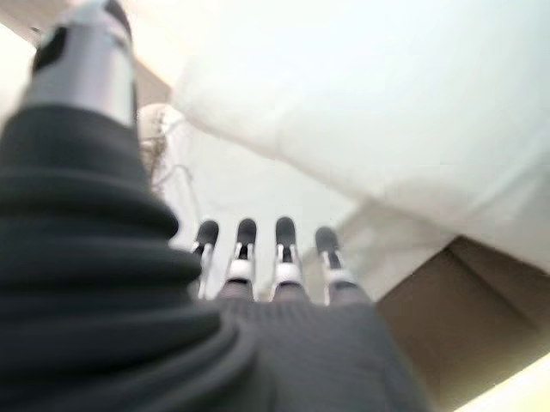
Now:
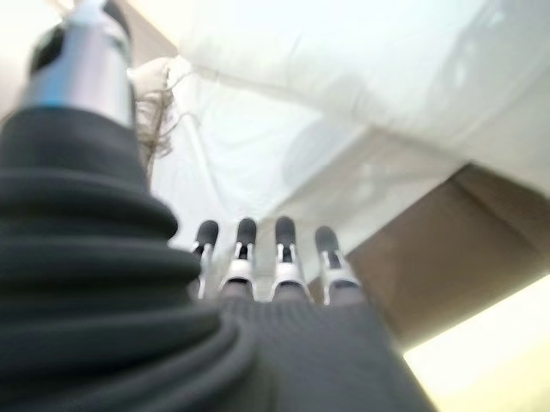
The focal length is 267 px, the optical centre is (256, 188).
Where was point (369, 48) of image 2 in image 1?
[355, 131]
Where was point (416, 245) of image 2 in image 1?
[422, 322]
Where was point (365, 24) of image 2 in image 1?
[349, 107]
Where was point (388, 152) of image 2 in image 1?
[383, 224]
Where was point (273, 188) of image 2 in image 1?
[269, 261]
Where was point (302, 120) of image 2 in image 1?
[294, 187]
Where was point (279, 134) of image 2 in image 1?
[272, 199]
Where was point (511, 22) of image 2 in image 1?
[496, 117]
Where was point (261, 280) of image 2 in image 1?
hidden
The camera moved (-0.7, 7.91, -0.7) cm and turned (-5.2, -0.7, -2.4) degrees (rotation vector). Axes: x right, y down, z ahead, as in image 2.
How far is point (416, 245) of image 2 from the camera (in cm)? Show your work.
In image 1: (422, 322)
Lens distortion: too large to triangulate
Depth by eye ≈ 41.6 cm
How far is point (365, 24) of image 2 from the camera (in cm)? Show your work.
In image 1: (349, 107)
Lens distortion: too large to triangulate
Depth by eye ≈ 36.9 cm
